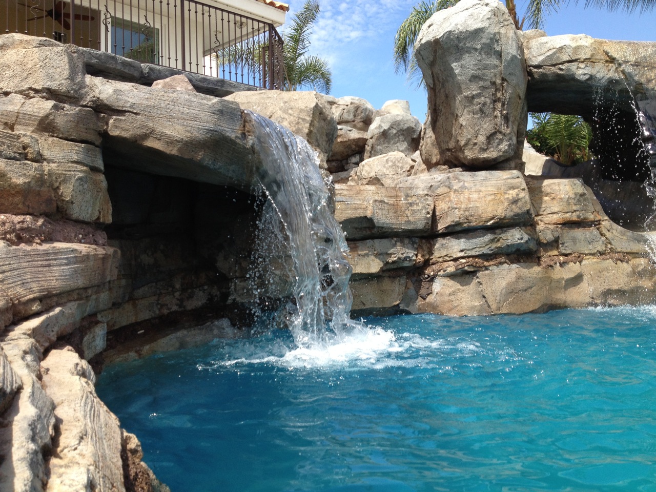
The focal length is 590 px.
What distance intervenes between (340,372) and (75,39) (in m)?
10.1

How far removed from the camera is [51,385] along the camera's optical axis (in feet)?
8.14

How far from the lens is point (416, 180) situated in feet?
27.7

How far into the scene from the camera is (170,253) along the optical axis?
6.48 m

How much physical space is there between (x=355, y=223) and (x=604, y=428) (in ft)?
13.9

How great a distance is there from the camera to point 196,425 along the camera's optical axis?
12.1 feet

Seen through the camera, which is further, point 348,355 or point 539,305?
point 539,305

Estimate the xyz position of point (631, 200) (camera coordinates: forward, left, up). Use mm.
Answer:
(10062, -5183, 783)

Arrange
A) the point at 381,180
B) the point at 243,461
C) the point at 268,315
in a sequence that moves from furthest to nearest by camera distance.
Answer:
the point at 381,180
the point at 268,315
the point at 243,461

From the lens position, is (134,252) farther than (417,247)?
No

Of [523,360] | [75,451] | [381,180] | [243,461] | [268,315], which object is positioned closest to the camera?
[75,451]

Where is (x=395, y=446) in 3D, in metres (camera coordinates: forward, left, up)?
(3.32, -0.38, -1.13)

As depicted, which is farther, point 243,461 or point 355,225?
point 355,225

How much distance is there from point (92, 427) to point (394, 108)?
19.6 meters

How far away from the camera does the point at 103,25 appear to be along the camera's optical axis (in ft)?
39.1

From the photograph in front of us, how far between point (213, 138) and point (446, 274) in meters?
4.02

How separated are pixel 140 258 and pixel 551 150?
13.1 metres

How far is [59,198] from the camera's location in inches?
156

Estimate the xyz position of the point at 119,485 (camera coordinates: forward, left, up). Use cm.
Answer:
(206, 73, -84)

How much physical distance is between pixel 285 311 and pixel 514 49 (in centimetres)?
502

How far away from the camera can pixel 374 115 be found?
19.2 meters

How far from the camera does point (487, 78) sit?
8.43 metres

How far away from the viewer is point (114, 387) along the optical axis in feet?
14.6
